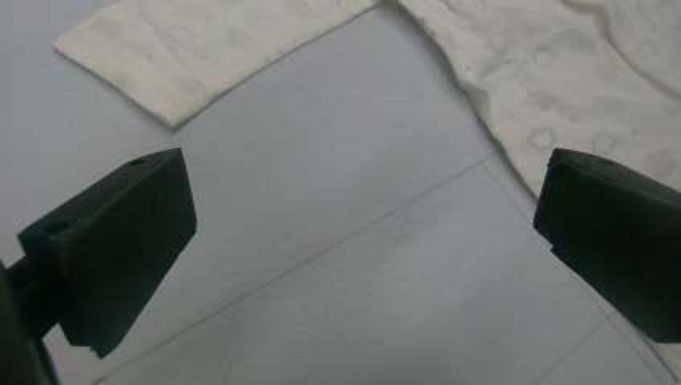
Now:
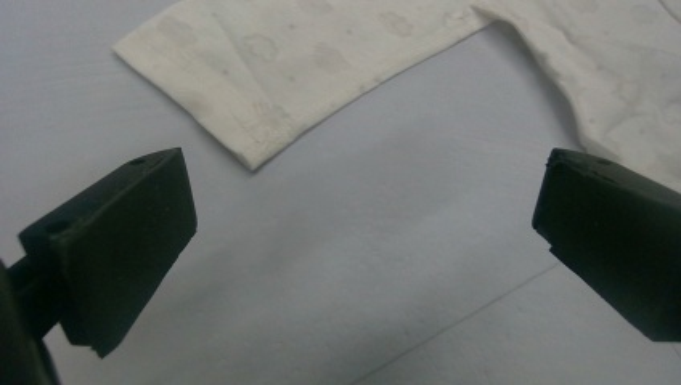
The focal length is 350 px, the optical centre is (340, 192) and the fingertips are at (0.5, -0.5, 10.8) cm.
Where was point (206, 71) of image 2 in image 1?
[133, 57]
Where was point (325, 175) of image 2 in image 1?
[235, 128]
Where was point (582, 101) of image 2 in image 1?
[458, 53]
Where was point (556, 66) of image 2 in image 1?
[432, 27]
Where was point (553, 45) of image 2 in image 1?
[435, 13]
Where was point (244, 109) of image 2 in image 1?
[165, 82]
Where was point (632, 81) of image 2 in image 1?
[499, 33]
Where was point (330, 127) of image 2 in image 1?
[240, 92]
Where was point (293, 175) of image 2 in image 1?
[207, 130]
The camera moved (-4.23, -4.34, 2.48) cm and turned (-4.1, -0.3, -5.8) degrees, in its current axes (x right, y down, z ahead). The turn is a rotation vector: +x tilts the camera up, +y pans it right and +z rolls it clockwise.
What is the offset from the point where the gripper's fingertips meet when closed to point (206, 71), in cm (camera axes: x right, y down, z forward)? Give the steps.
Same point in image 1: (133, 57)
Lens distortion: small
With the camera's turn undone = (133, 57) rotated by (4.1, 0.3, 5.8) degrees = (145, 7)
Disparity in y = 7 - 71 = -64 px
Pixels from centre = 7 - 192 = -185 px
Depth = (focal length × move down - pixels from centre × move ahead) / disparity = (350 × (-4.34) - (-185) × 2.48) / (-64) = (-1519 - (-458.8)) / (-64) = -1060.2 / (-64) = 16.6 cm
Right of the camera = (x - centre x) × depth / focal length = (206 - 340) × 16.6 / 350 = -6.4 cm
Down from the camera = (y - centre y) × depth / focal length = (71 - 192) × 16.6 / 350 = -5.7 cm
Offset = (right, down, depth) - fingertips = (-6.4, -5.7, 16.6) - (0.5, -0.5, 10.8) = (-6.9, -5.2, 5.8) cm
Between the fingers? no
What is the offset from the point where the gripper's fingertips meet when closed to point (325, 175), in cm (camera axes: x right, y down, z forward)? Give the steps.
Same point in image 1: (235, 128)
Lens distortion: small
With the camera's turn undone = (235, 128) rotated by (4.1, 0.3, 5.8) degrees = (244, 91)
Disparity in y = 91 - 175 = -84 px
Pixels from centre = 91 - 192 = -101 px
Depth = (focal length × move down - pixels from centre × move ahead) / disparity = (350 × (-4.34) - (-101) × 2.48) / (-84) = (-1519 - (-250.48)) / (-84) = -1268.52 / (-84) = 15.1 cm
Right of the camera = (x - centre x) × depth / focal length = (325 - 340) × 15.1 / 350 = -0.6 cm
Down from the camera = (y - centre y) × depth / focal length = (175 - 192) × 15.1 / 350 = -0.7 cm
Offset = (right, down, depth) - fingertips = (-0.6, -0.7, 15.1) - (0.5, -0.5, 10.8) = (-1.1, -0.2, 4.3) cm
Between the fingers? no
